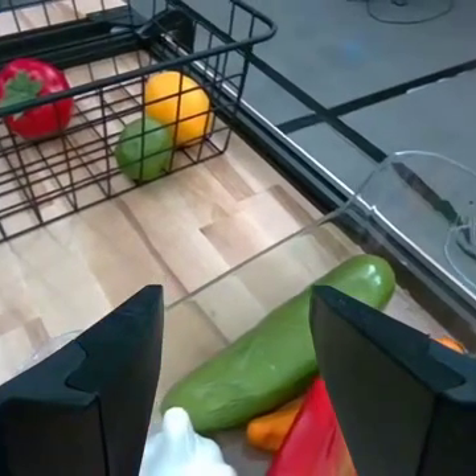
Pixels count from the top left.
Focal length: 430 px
Q1. If this photo were rotated 180 degrees, would the red pepper at 312,455 end up left of centre? Return JSON.
A1. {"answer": "yes"}

Q2. Suppose the picture is drawn on a screen starting at its top row. Which shows up first, the cucumber at 263,369 or the red pepper at 312,455? Return JSON.
A2. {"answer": "the cucumber"}

